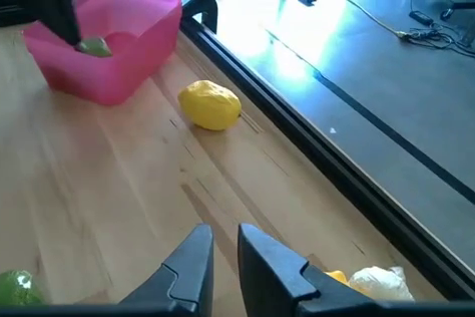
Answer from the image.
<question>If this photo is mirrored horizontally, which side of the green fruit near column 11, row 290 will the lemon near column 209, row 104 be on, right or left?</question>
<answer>left</answer>
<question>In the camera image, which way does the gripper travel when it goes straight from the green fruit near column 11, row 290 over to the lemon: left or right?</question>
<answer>right</answer>
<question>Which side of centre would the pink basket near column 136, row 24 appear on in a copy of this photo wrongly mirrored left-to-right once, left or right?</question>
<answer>right</answer>
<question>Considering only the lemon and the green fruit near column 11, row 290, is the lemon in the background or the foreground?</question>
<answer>the background</answer>
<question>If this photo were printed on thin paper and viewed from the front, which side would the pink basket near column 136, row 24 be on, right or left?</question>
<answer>left</answer>
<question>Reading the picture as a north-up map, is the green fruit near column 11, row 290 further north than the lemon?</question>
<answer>no</answer>
